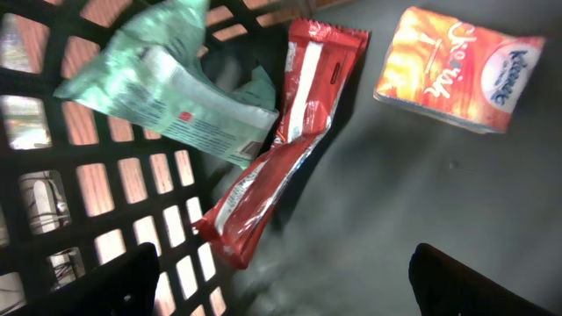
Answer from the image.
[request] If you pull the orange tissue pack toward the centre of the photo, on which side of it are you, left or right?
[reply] left
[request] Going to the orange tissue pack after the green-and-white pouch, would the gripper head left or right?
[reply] right
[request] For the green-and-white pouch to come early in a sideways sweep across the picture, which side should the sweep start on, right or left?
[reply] left
